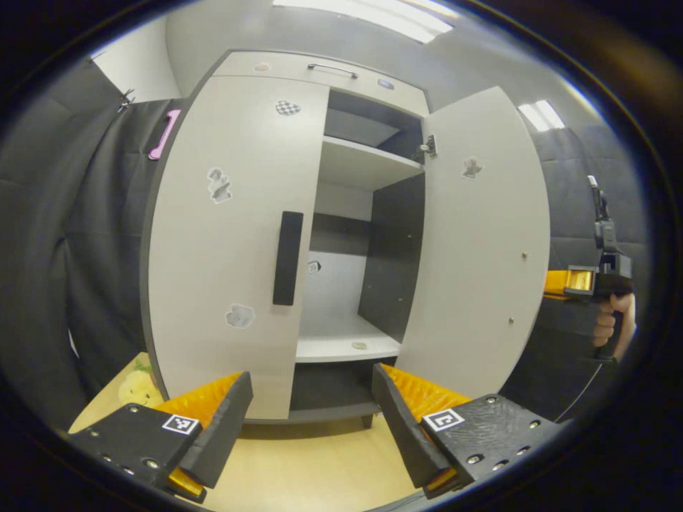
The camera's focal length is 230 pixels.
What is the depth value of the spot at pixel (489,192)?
290 mm
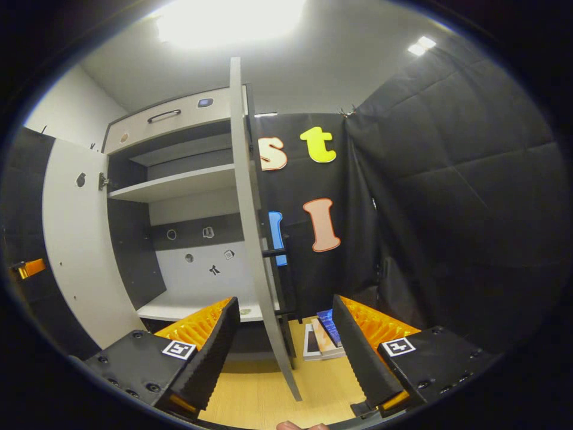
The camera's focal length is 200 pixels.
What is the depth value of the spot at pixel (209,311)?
116 mm
